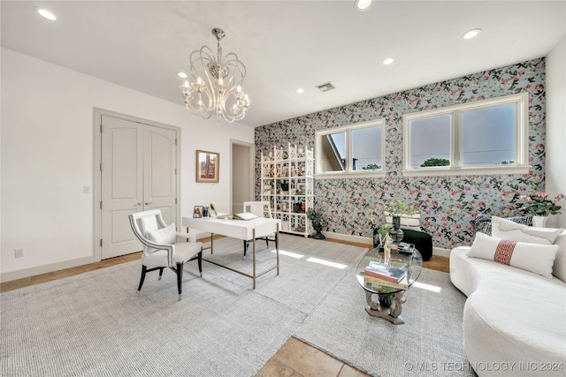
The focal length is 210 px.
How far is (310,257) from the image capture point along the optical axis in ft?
11.2

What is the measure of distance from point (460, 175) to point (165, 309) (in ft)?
14.5

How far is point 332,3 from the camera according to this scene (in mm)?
1914

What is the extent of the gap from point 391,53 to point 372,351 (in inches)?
127

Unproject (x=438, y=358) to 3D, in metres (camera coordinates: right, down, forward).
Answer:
(1.06, 1.17, 1.41)

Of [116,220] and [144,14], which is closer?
[144,14]

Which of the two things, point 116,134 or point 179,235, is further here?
point 116,134

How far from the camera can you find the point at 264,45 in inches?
97.5

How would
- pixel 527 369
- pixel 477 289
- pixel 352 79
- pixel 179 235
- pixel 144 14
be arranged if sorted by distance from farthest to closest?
pixel 352 79 → pixel 179 235 → pixel 144 14 → pixel 477 289 → pixel 527 369

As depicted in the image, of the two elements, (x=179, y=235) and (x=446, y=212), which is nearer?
(x=179, y=235)

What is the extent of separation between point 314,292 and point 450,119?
361 centimetres

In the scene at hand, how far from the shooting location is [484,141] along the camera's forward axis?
327 centimetres

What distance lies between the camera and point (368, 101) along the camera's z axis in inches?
162

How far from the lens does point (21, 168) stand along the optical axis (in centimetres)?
262

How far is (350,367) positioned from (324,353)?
0.19 meters

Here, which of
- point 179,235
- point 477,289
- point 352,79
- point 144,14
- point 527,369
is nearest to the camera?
point 527,369

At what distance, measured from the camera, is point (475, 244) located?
2234 mm

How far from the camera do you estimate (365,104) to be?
415cm

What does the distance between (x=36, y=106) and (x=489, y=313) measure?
510 cm

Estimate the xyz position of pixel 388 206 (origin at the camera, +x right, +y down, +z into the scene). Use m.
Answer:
(1.98, 0.33, 3.87)

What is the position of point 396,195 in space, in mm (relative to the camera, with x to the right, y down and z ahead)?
(2112, 131, 3834)

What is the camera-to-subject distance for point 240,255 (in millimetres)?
3420

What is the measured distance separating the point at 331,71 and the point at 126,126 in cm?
351
